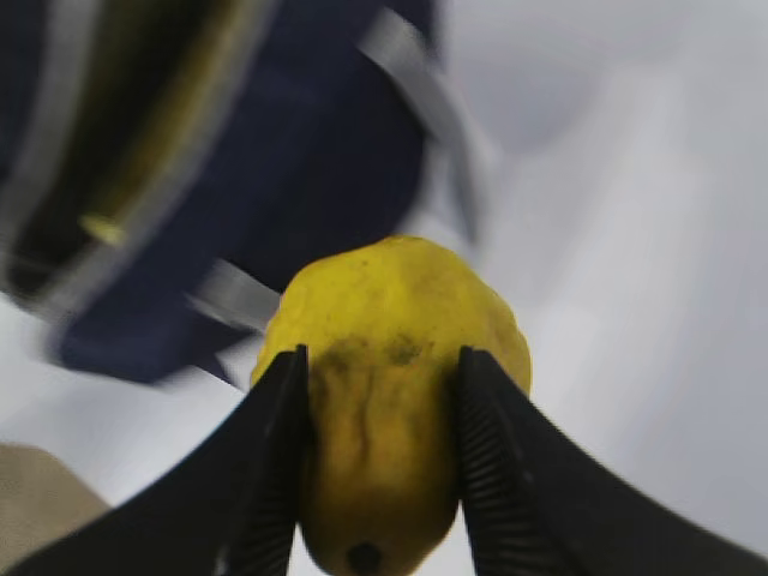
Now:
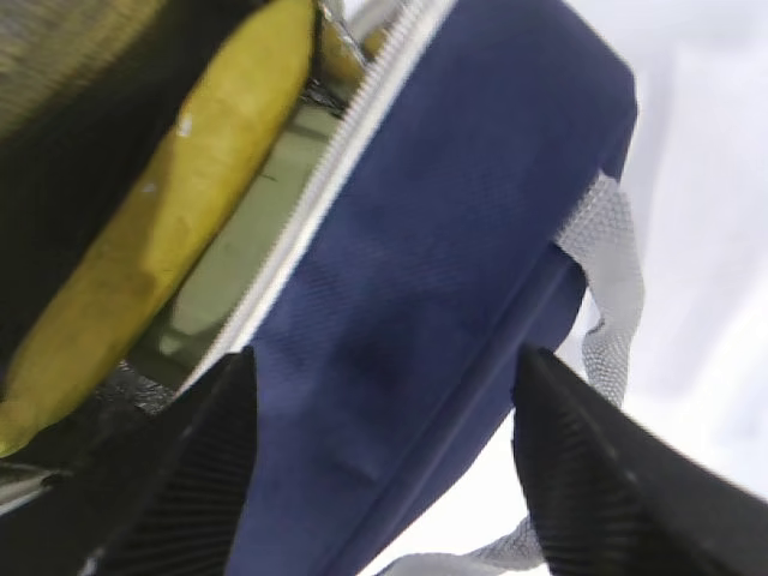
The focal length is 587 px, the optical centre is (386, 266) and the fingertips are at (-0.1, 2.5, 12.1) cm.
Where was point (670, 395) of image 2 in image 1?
[579, 307]
